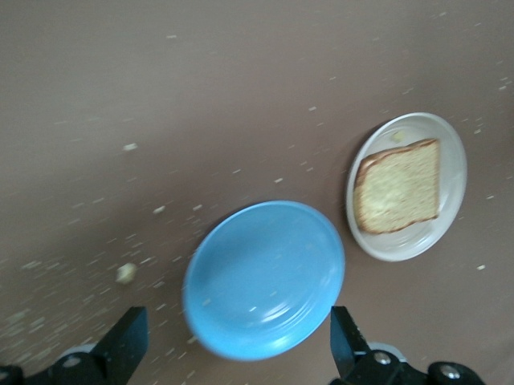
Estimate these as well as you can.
If you stretched a string from the blue plate near column 265, row 274 straight to the bread slice near column 397, row 184, how long would it be?
1: 8.1 inches
2: 3.7 inches
3: 1.7 inches
4: 0.8 inches
=> 1
Before I do anything, I need to know how wide the blue plate near column 265, row 274 is.
1: 13.9 inches
2: 24.6 inches
3: 7.9 inches
=> 3
Could you estimate how far the bread slice near column 397, row 184 is from the camera?
1: 15.9 inches
2: 4.2 inches
3: 6.5 inches
4: 10.2 inches
=> 1
